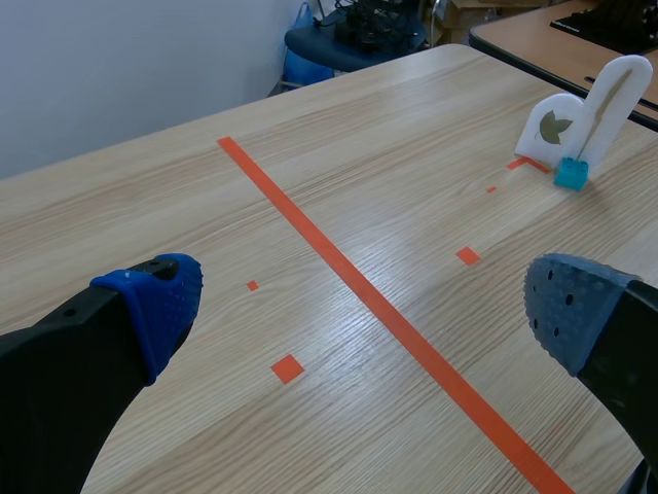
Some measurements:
What's the depth to the white stand at pixel 609,93?
~43.5cm.
What is the depth value of the spot at 398,40?
~153.8cm.
Quick one: depth of the spot at 549,471?
~28.1cm.
What is the true 3D distance from the white stand at pixel 609,93 to the spot at 410,186?
~23.3cm.
Where along the depth axis is the spot at 177,404, counting from the camera?
~30.1cm.
How far is it from the spot at 350,85 over to the spot at 398,40?
~107.3cm.
